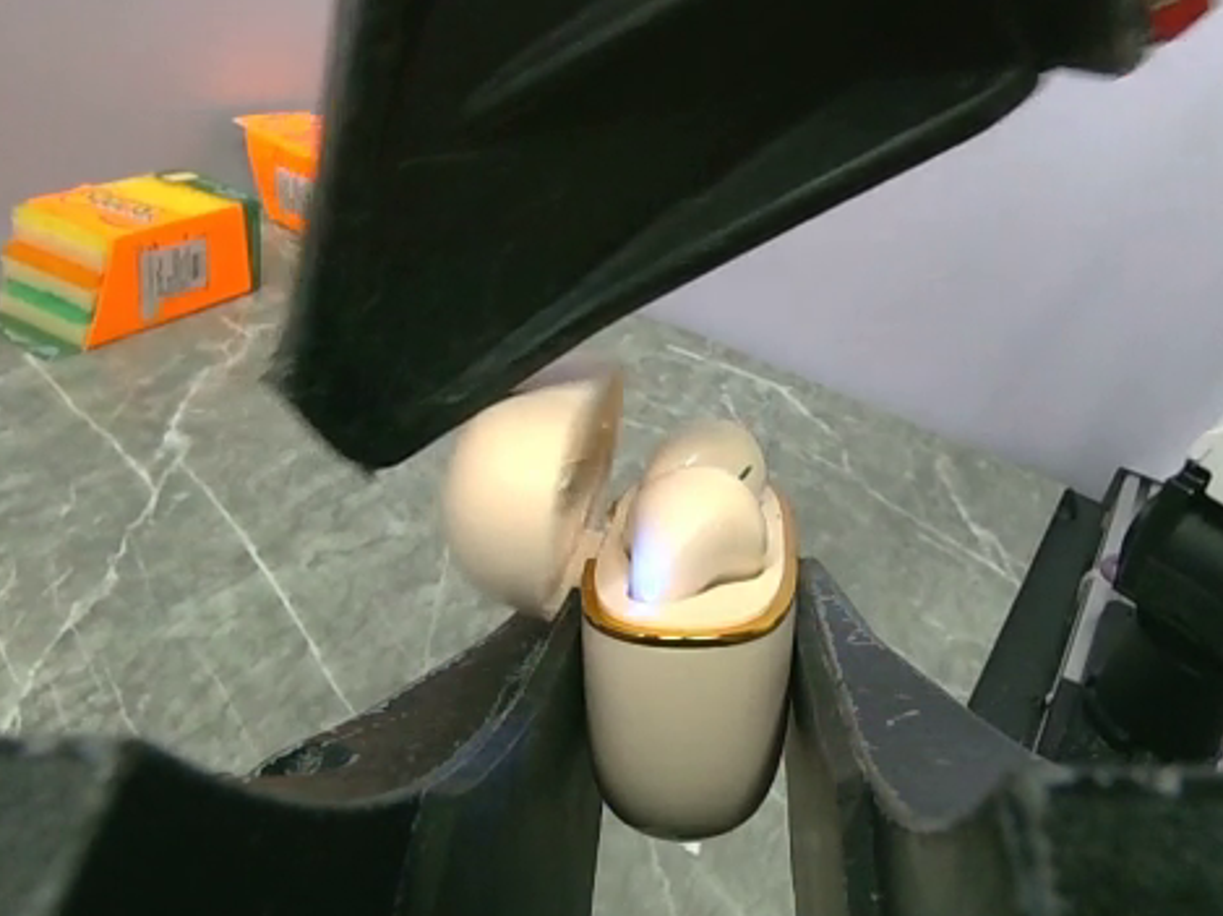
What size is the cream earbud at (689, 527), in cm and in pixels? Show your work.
Physical size ≈ 1.3 cm
Edge pixels: (675, 470), (706, 592)
Apparent size = √((706 - 675)² + (592 - 470)²) = 126 px
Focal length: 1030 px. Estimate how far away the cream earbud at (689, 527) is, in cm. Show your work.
Depth = focal length × physical size / apparent size = 1030 × 1.3 / 126 = 10.6 cm
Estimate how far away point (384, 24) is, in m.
0.083
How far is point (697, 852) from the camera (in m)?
0.396
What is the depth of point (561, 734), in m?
0.102
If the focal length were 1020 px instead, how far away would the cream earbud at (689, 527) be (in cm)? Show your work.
Depth = focal length × physical size / apparent size = 1020 × 1.3 / 126 = 10.5 cm
